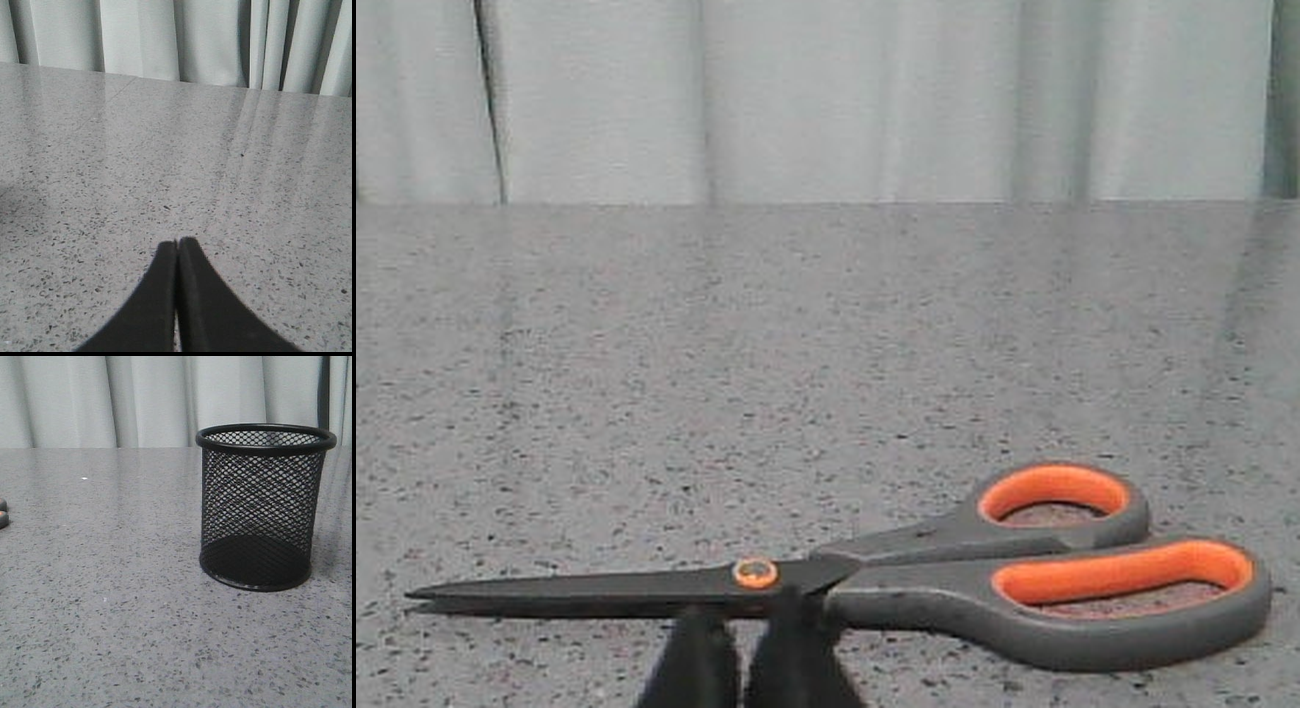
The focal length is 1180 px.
- Does the ray from the fingers go within 5 centimeters of the scissors near (937, 574)? Answer yes or no.
- no
- How far is the scissors near (937, 574) beyond where the jaws currently end, along the gripper axis? Answer in centimeters. Use a full sentence.
- Along the tool axis, the scissors near (937, 574) sits beyond the tool tip by 14.6 centimeters.
